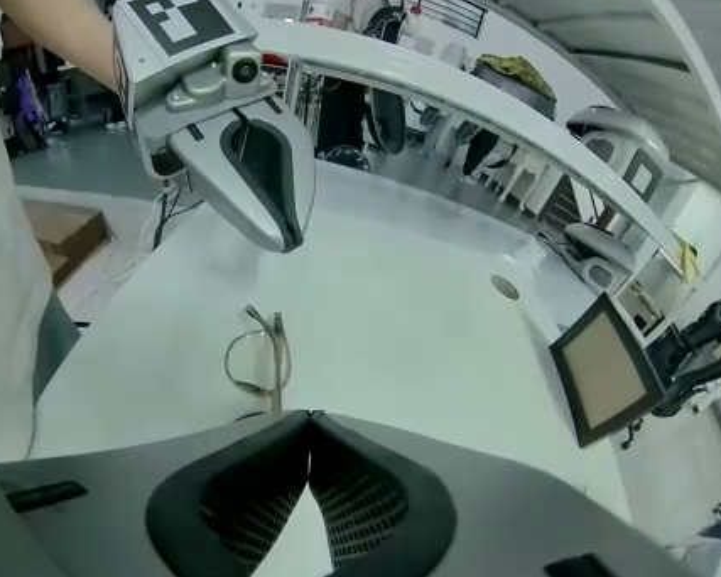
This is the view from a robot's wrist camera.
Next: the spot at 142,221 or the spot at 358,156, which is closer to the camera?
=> the spot at 358,156
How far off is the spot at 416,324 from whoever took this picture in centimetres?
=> 28 centimeters
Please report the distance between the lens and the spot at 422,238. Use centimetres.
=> 45 centimeters
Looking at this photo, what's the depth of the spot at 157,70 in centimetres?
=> 8 centimeters
